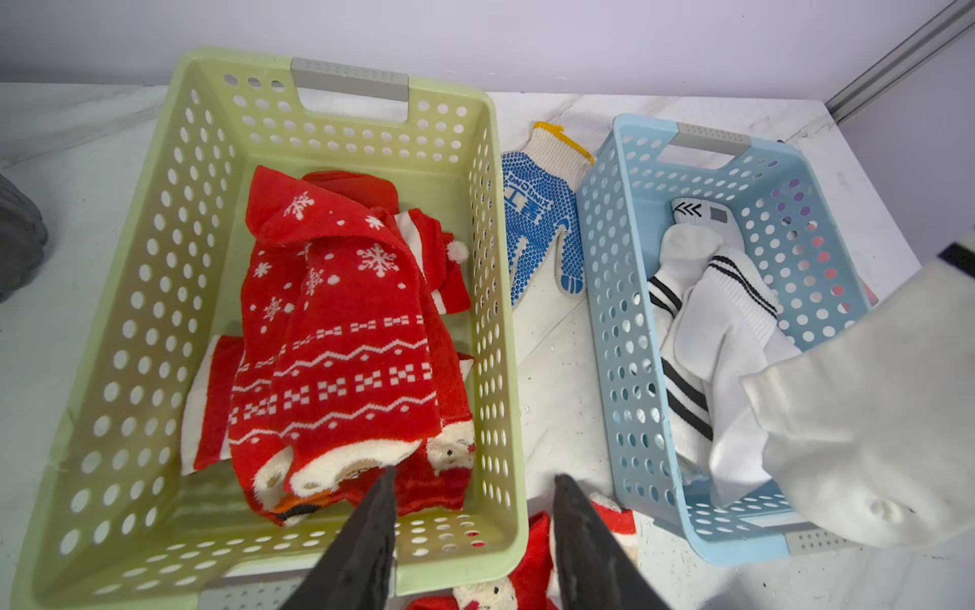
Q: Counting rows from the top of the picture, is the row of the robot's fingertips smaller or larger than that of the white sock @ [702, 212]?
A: Larger
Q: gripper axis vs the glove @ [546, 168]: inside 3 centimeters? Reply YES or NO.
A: NO
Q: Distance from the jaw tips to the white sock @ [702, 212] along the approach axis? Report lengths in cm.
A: 29.8 centimeters
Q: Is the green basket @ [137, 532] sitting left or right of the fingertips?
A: Left
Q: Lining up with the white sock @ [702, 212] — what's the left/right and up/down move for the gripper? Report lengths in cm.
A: Right by 23.5 centimeters, up by 0.2 centimeters
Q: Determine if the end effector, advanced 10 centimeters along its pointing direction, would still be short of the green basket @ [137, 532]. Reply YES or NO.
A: NO
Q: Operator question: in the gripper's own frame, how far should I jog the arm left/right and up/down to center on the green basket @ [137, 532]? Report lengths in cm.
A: Left by 18.2 centimeters, down by 9.7 centimeters
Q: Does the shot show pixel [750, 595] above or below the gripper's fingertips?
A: Below
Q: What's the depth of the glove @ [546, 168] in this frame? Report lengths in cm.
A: 34.9 centimeters
